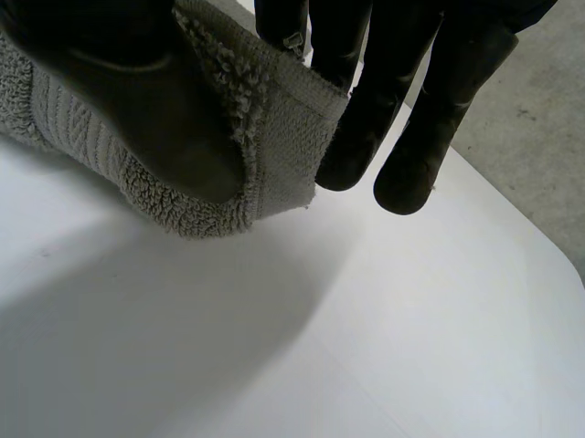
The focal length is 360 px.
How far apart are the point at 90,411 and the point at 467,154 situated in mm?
642

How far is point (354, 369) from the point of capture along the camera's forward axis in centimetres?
17.0

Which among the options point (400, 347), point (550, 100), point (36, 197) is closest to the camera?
point (36, 197)

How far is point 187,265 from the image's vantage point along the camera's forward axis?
154mm

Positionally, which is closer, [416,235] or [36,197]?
[36,197]

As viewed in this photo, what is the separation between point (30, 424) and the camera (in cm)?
9.6

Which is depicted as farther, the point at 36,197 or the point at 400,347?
the point at 400,347

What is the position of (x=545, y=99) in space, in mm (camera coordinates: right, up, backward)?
(383, 174, -533)

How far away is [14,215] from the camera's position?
4.98 inches

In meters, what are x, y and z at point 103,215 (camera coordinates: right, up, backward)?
(-0.076, 0.000, -0.146)

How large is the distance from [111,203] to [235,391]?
9.1 cm

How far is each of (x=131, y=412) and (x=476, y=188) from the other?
1.770 feet

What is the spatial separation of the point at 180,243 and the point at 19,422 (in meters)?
0.08

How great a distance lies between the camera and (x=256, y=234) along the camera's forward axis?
193mm

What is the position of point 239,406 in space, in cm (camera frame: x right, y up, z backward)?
(-1.8, -6.9, -12.9)

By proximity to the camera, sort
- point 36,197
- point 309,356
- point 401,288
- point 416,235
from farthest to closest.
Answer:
1. point 416,235
2. point 401,288
3. point 309,356
4. point 36,197

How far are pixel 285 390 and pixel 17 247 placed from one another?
0.11m

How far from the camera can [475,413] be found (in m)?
0.20

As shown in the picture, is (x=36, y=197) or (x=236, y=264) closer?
(x=36, y=197)

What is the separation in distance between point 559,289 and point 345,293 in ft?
1.25

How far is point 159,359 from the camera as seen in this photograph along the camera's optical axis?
0.12m

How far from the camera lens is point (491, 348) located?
0.820 feet

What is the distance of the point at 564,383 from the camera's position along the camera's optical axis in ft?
0.92
